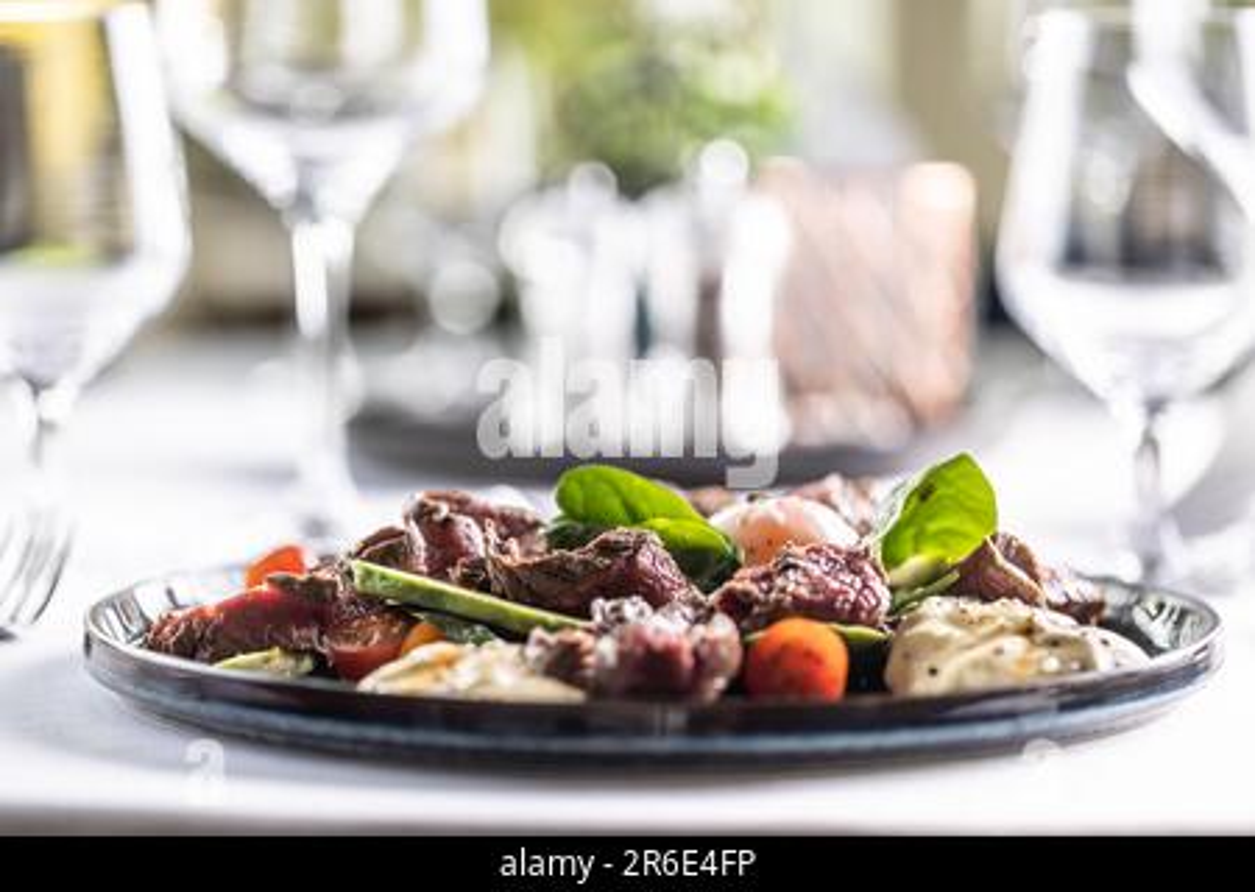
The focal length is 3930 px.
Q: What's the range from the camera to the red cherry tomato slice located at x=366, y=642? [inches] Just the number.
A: 36.8
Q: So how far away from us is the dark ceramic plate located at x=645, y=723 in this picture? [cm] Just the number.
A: 84.5
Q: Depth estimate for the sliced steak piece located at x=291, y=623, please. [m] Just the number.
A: 0.939
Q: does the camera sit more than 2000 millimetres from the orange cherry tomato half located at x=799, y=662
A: no
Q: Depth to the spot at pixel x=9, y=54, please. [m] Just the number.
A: 1.113
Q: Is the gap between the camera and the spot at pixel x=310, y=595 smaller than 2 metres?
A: yes
